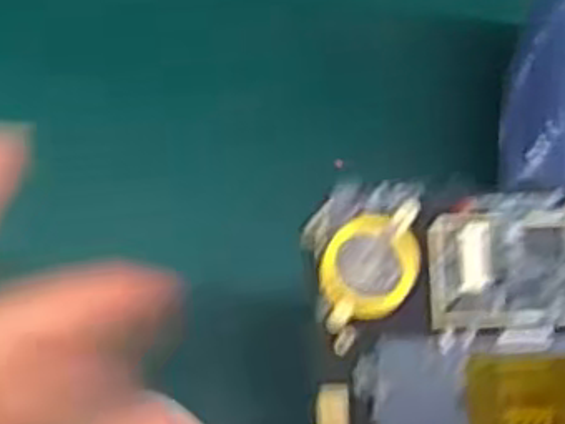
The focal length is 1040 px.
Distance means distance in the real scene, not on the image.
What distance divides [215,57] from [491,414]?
0.781 feet

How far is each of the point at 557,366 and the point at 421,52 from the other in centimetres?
19.4

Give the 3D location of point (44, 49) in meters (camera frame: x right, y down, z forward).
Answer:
(-0.100, -0.069, 0.441)

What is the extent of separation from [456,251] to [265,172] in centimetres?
20.5

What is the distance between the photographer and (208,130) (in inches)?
17.06

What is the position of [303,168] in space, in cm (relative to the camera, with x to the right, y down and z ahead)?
(0.9, -1.8, 42.2)

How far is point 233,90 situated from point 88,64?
0.209ft

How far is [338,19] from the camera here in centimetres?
40.6

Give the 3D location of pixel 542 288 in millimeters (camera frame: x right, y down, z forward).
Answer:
(57, 16, 226)

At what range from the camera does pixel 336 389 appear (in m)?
0.236

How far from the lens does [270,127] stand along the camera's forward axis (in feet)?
1.394

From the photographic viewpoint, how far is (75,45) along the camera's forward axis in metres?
0.439

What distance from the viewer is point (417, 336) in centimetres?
23.1

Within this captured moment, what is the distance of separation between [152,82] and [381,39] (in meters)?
0.100

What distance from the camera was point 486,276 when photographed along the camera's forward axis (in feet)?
0.751

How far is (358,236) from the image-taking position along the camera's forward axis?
234 millimetres

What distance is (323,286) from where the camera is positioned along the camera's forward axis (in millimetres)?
236
